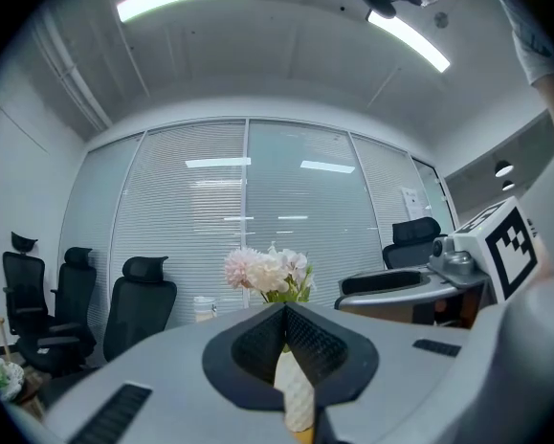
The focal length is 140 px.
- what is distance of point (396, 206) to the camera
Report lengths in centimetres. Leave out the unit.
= 118.1
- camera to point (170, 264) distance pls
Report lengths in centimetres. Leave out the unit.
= 79.9
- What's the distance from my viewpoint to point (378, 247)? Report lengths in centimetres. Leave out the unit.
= 102.2
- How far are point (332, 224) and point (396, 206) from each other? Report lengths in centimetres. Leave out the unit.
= 81.3
